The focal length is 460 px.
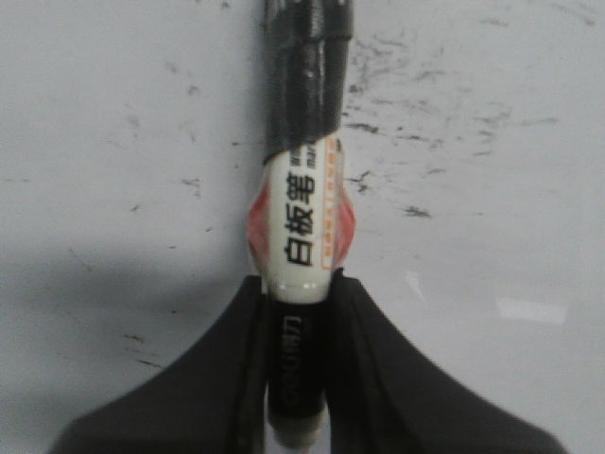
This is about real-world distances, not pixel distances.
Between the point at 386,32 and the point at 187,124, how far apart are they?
60mm

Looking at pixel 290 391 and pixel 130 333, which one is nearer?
pixel 290 391

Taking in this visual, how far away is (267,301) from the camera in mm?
113

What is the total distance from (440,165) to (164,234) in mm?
88

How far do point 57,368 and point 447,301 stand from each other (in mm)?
149

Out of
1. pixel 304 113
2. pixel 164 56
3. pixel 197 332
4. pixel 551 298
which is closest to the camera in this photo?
pixel 304 113

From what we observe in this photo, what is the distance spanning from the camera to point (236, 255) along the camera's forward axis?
151 mm

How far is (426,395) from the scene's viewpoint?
70 mm

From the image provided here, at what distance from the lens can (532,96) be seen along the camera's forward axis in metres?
0.121

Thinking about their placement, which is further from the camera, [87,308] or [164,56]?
[87,308]

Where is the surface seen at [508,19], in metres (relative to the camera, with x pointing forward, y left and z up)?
(0.114, -0.050, 0.046)

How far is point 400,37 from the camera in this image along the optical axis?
0.388 ft

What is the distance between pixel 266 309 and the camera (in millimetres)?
109

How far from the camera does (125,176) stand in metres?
0.142

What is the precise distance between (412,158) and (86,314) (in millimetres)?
126

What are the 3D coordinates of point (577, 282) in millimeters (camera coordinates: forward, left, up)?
(143, -83, -23)

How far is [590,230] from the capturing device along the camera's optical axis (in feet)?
0.443

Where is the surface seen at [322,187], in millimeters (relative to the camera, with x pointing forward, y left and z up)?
(108, -5, 4)

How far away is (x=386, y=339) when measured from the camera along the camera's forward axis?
91mm

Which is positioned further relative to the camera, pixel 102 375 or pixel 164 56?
pixel 102 375

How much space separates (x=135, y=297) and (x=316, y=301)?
0.264 feet

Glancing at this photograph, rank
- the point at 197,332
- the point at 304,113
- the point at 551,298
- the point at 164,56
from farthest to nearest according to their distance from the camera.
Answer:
1. the point at 197,332
2. the point at 551,298
3. the point at 164,56
4. the point at 304,113

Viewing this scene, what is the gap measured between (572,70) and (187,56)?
99 millimetres
